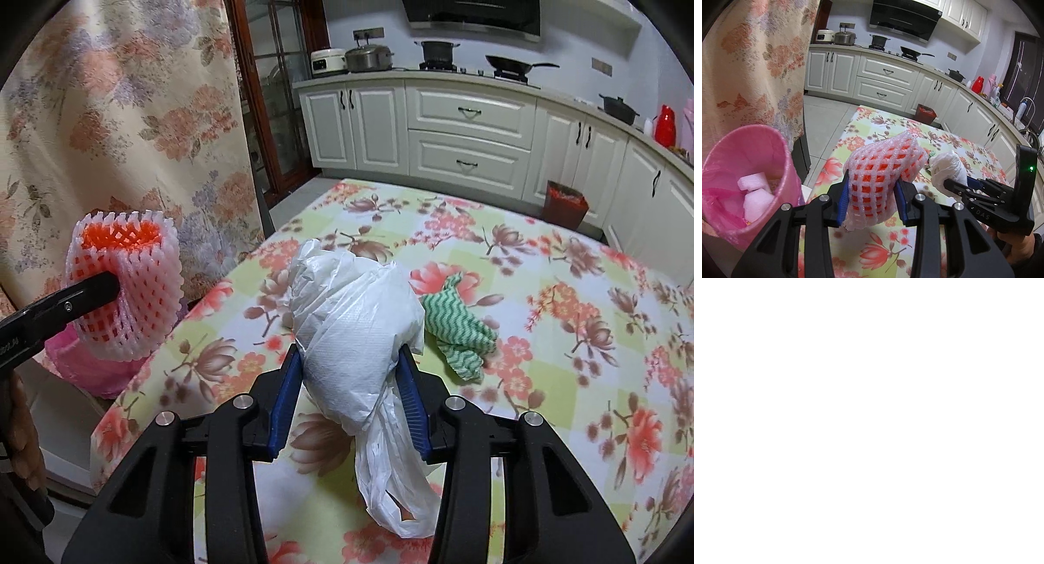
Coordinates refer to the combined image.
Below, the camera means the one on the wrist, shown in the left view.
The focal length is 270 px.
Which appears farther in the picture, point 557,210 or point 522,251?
point 557,210

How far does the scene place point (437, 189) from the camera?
5.182 feet

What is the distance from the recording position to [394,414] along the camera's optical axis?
0.103 m

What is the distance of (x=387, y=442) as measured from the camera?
100 millimetres

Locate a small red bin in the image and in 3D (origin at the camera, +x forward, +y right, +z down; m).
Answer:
(564, 208), at (1.000, 1.106, -0.402)

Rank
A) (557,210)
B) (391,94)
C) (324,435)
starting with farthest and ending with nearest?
(391,94), (557,210), (324,435)

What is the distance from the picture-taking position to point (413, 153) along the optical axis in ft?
4.848

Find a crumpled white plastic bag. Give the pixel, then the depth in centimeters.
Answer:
(351, 321), 10.2 centimeters

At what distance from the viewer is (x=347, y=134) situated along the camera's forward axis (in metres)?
1.590

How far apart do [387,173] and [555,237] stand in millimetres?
1546

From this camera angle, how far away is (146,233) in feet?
0.389

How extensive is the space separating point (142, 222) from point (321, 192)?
6.067 ft

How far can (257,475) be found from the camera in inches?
6.22

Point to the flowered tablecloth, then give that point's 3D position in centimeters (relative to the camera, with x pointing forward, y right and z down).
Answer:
(564, 347), at (19.0, 20.7, 5.8)

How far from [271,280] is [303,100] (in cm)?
178.7

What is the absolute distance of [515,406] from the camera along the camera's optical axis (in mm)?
167

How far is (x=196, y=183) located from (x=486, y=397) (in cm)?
61.0

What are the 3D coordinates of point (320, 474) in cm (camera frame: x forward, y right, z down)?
(15.8, -2.1, 13.5)

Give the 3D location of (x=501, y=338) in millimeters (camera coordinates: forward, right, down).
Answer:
(212, 140, 47)

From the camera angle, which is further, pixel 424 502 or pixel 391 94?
pixel 391 94

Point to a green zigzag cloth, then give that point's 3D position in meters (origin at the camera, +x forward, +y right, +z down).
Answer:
(455,329), at (0.195, 0.083, 0.034)
